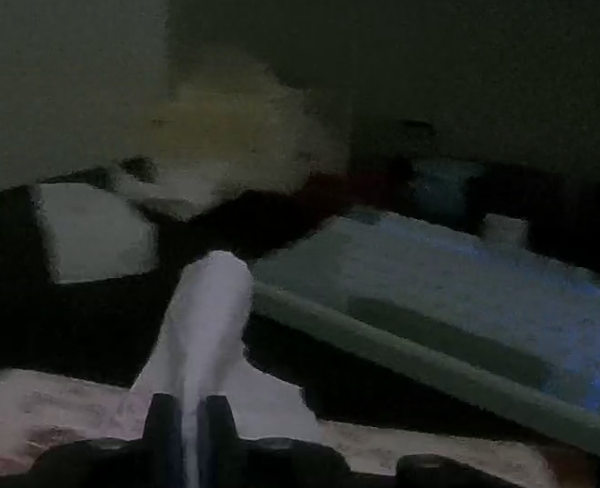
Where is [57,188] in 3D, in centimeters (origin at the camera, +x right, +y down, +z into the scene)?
(-17.6, -4.1, 48.3)

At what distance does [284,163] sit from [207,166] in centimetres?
7.4

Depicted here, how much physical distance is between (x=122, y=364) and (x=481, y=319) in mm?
198

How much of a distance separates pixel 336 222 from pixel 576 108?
243 millimetres

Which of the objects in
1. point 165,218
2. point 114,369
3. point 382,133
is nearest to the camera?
point 114,369

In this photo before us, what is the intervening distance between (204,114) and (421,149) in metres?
0.21

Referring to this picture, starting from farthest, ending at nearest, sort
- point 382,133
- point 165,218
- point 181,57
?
point 181,57, point 382,133, point 165,218

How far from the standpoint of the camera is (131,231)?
0.47 m

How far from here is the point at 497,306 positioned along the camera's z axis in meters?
0.38

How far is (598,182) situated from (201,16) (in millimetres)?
484

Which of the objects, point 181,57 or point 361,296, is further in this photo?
point 181,57

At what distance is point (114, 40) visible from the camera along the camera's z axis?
2.878 feet

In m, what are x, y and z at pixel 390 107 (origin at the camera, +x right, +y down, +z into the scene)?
(0.090, -0.131, 0.659)

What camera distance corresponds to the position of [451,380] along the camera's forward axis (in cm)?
33.4

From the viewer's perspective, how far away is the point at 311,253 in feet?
1.45

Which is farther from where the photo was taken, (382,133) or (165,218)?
(382,133)

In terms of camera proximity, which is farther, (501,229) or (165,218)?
(165,218)

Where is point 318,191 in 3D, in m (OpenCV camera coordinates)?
(0.016, -0.042, 0.563)

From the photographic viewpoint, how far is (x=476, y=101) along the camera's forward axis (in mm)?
601

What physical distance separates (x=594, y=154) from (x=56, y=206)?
1.417ft

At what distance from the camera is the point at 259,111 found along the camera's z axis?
0.56 m

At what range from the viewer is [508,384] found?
0.32 m

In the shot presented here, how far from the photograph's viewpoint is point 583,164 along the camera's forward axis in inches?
21.77
